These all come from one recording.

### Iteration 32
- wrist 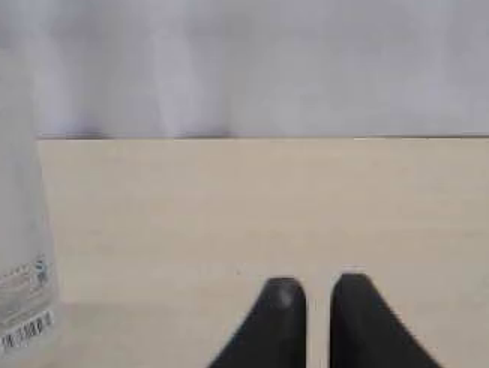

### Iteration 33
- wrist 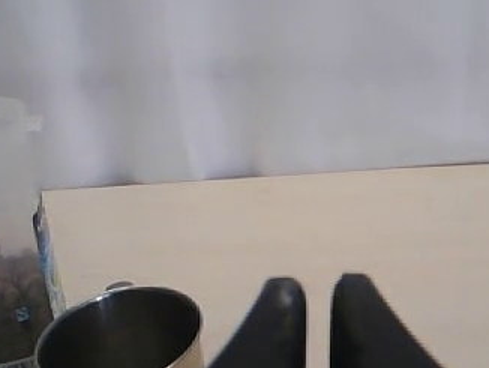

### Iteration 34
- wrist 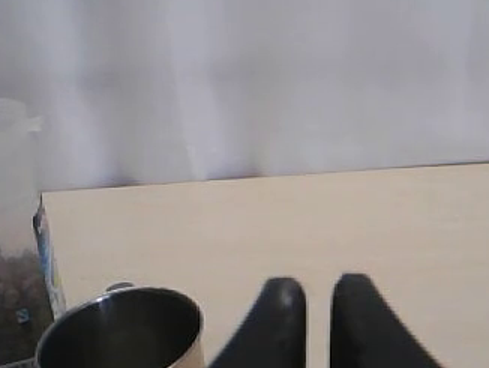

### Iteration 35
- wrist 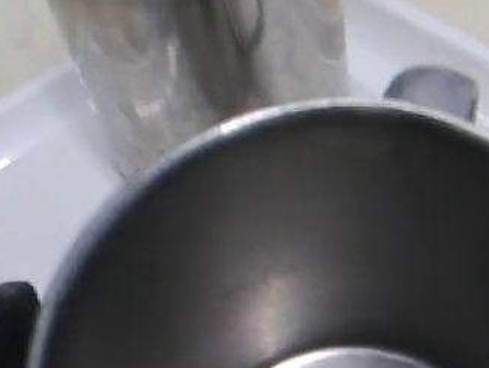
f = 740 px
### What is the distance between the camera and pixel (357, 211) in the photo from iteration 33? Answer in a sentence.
Measured from the camera, pixel (357, 211) in the photo from iteration 33 is 0.652 m away.

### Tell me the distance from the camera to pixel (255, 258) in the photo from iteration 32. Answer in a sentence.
Pixel (255, 258) in the photo from iteration 32 appears at a camera distance of 0.539 m.

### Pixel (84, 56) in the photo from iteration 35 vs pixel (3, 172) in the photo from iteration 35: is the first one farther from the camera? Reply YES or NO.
NO

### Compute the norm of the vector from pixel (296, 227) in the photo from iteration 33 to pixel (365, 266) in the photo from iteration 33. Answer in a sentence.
A string stretched from pixel (296, 227) in the photo from iteration 33 to pixel (365, 266) in the photo from iteration 33 would measure 0.089 m.

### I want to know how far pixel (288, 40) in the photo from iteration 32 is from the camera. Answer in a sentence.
From where the picture was taken, pixel (288, 40) in the photo from iteration 32 is about 0.671 m away.

